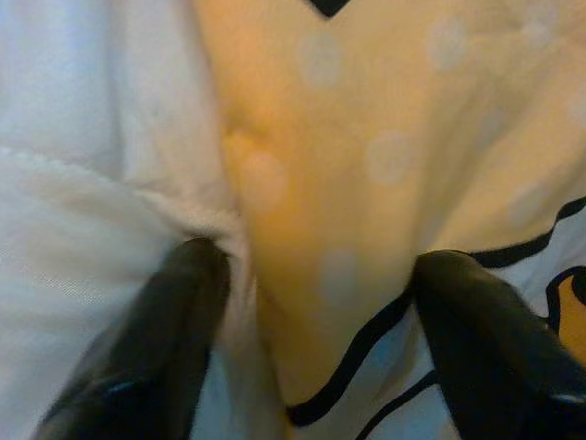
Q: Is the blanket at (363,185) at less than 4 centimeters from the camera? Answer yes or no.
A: No
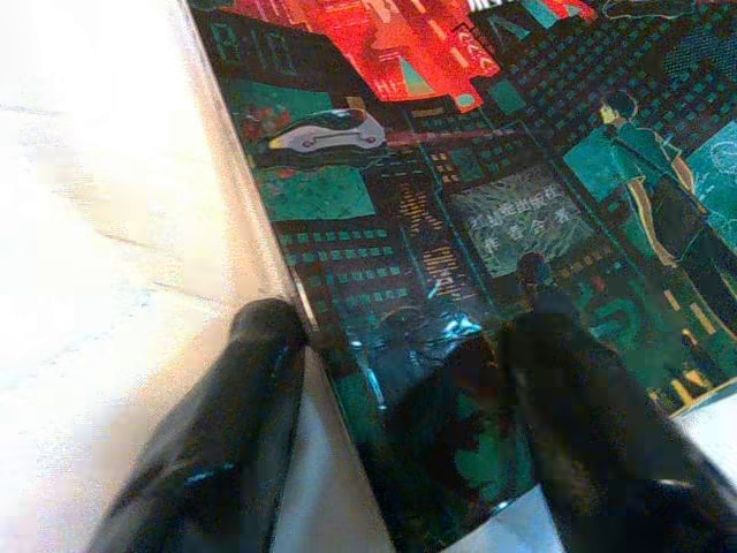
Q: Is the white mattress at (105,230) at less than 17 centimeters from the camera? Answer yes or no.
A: Yes
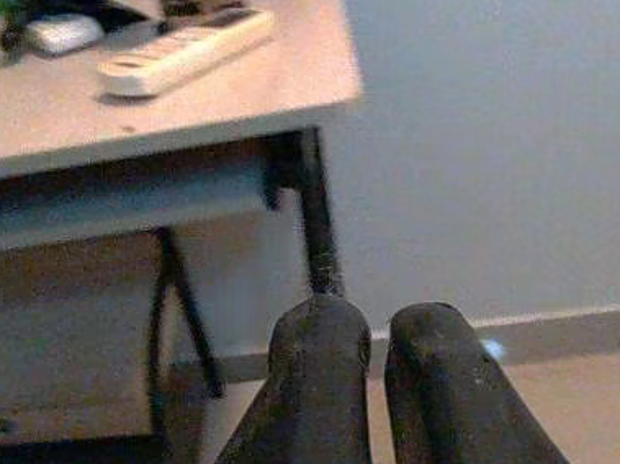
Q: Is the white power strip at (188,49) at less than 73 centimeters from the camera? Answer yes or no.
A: Yes
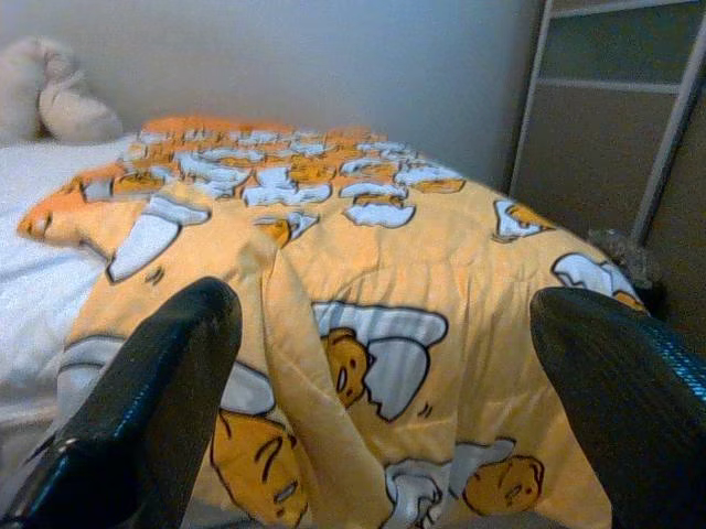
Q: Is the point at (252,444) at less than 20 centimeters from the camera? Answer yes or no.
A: No
